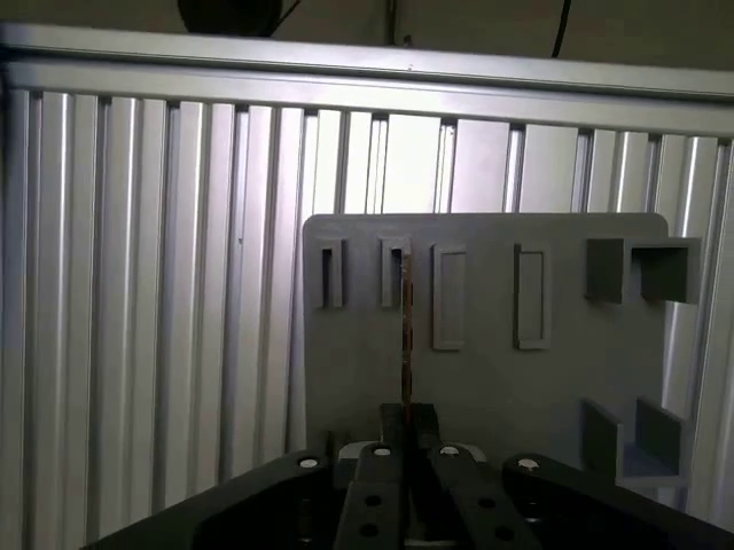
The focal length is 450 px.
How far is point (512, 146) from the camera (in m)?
0.259
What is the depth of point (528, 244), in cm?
24.7
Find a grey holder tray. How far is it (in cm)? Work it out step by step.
Location: (539, 308)
Edges: (305, 350), (662, 350)
Size in pixels = 662 − 305 = 357 px
True size ≈ 20.5 cm
Depth = focal length × true size ÷ size in pixels = 450 × 20.5 ÷ 357 = 25.8 cm
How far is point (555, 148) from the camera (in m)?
0.257
